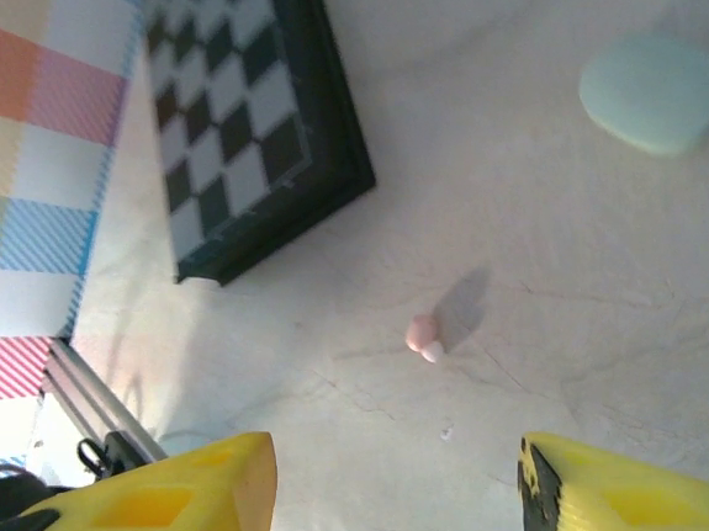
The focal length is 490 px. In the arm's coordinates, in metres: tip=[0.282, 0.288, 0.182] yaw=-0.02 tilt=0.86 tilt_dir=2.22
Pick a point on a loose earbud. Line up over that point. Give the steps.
Loose earbud: at (424, 338)
Spot straight below the gripper: (602, 399)
Gap right in the image ≈ -0.090 m
Gap up in the image ≈ 0.031 m
Image right, in the arm's axes = (cos(yaw), sin(yaw)) = (cos(-0.02), sin(-0.02)) = (1.000, -0.020)
Image up, in the arm's axes = (-sin(yaw), cos(yaw)) = (0.020, 1.000)
Move = gap right × image right + gap up × image up = -0.090 × (1.000, -0.020) + 0.031 × (0.020, 1.000) = (-0.089, 0.033) m
Target = tip + move = (0.282, 0.288) + (-0.089, 0.033) = (0.193, 0.321) m
Length of the move = √((-0.089)² + 0.033²) = 0.095 m
Lined up to begin with (within 0.02 m)? 0.095 ≥ 0.02, so no
